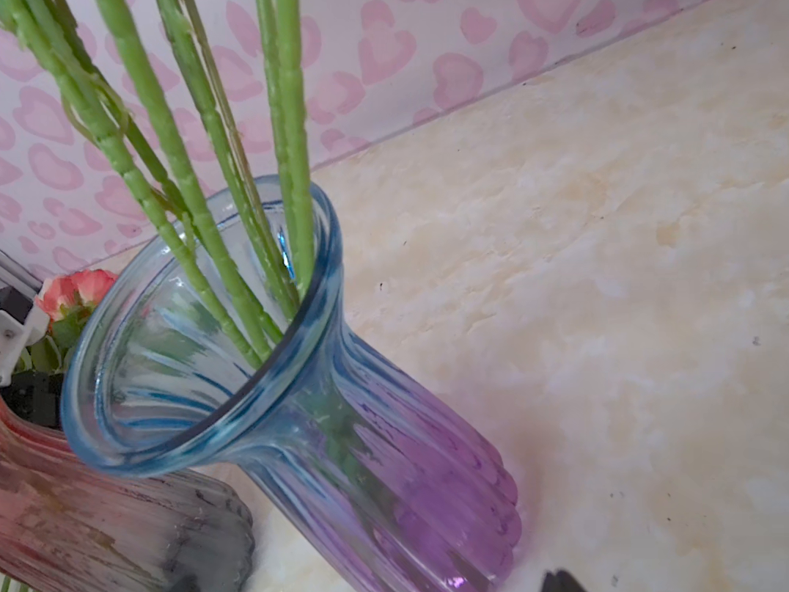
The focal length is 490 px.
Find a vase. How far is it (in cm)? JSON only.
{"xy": [385, 478], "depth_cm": 18.7}
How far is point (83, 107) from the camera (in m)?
0.139
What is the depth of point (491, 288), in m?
0.383
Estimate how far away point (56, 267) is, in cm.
84.3
